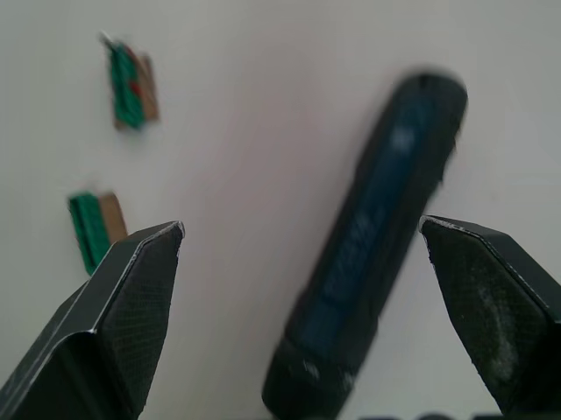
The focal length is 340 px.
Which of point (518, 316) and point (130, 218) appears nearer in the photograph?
point (518, 316)

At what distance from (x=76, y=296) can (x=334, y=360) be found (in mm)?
101

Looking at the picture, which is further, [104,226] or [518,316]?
[104,226]

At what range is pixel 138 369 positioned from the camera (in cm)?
7.0

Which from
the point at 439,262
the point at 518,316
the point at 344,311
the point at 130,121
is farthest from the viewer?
the point at 130,121

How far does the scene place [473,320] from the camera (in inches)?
3.06

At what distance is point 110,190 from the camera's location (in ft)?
0.639

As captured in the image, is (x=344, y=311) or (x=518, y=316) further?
(x=344, y=311)

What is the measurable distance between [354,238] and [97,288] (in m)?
0.099

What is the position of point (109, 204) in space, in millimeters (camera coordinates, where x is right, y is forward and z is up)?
(-94, 187, 2)

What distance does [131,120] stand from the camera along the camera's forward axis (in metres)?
0.190

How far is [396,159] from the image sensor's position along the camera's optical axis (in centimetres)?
14.0

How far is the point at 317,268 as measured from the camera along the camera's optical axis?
145 mm

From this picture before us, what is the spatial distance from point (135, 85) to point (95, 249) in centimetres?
9.4

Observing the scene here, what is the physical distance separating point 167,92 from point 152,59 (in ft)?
0.077

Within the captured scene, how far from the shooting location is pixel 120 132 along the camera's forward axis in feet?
0.645

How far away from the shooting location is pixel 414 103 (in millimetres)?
142

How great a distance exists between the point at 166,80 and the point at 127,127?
0.116ft

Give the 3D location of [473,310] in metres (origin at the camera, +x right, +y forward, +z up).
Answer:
(0.045, 0.077, -0.024)

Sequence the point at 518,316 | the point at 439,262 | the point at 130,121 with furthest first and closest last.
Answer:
the point at 130,121, the point at 439,262, the point at 518,316

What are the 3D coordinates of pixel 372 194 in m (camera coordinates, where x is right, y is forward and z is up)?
(0.039, 0.140, 0.005)

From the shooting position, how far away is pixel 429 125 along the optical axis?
0.139 meters

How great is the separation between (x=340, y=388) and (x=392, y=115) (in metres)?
0.115
